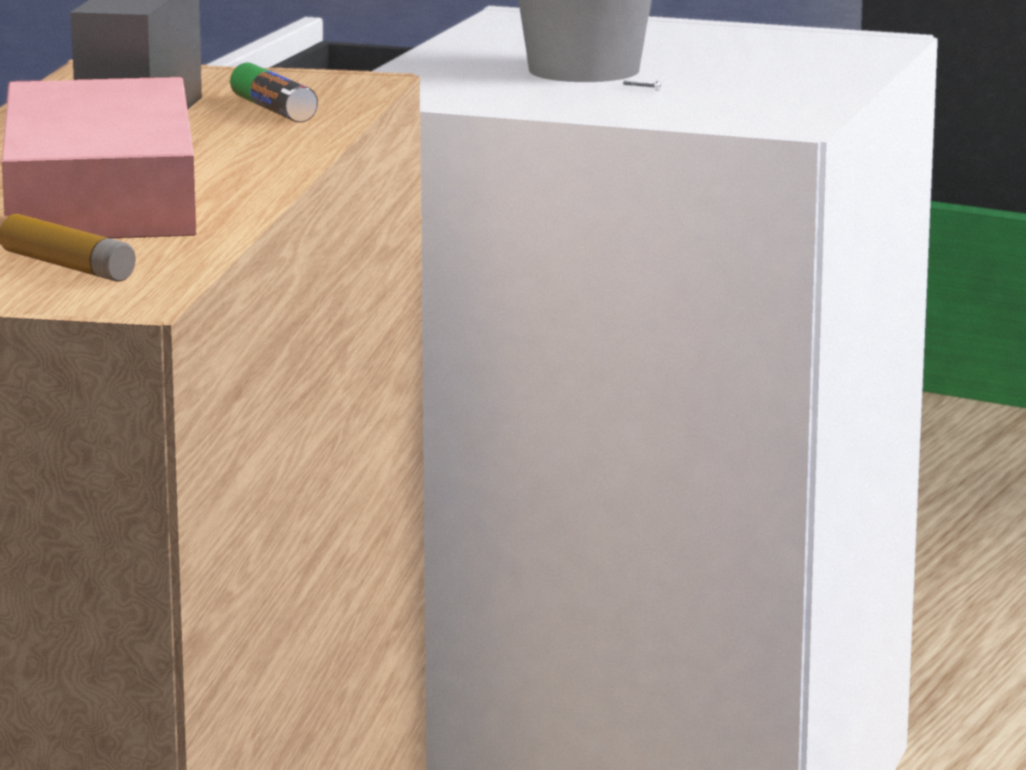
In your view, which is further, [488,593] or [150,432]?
[488,593]

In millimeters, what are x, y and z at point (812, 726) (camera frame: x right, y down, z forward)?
(168, 191, 1747)

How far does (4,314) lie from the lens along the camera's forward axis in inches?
47.95

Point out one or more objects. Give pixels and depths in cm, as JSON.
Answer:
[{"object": "battery", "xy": [274, 91], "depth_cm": 153.7}, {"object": "bolt", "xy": [650, 85], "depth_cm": 174.9}]

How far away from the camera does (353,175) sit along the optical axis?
149.8cm

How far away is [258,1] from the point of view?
5276 millimetres

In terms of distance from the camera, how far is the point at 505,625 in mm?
1774

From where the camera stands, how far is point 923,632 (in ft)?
7.279

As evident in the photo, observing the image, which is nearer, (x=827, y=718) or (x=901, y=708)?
(x=827, y=718)

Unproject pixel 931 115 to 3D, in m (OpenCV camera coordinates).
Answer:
(0.255, -0.164, 1.897)

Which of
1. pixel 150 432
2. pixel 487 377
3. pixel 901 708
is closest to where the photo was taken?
pixel 150 432

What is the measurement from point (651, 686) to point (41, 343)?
2.058ft

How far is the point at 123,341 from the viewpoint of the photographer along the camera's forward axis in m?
1.209

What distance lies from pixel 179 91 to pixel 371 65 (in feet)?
1.865

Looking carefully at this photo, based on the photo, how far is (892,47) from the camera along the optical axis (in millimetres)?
1863

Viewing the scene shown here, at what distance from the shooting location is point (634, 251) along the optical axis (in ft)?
5.514

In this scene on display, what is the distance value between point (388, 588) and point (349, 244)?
220mm

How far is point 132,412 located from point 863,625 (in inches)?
29.32
